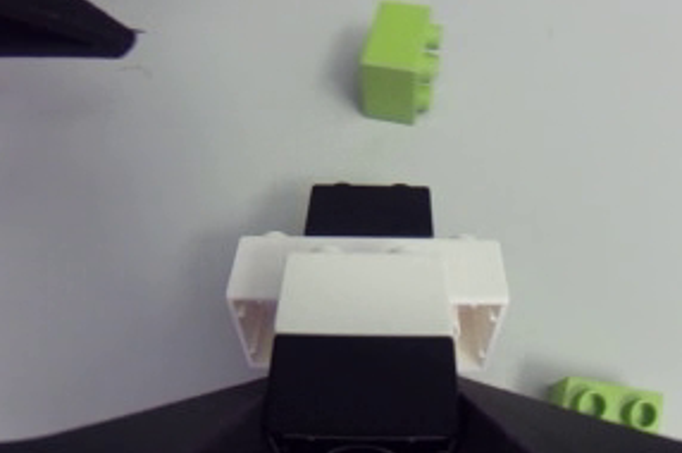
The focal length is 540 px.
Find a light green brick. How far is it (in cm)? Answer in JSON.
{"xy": [399, 60], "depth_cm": 16.8}
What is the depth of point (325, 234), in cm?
13.7
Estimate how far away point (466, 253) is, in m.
0.13
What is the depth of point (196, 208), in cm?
18.6
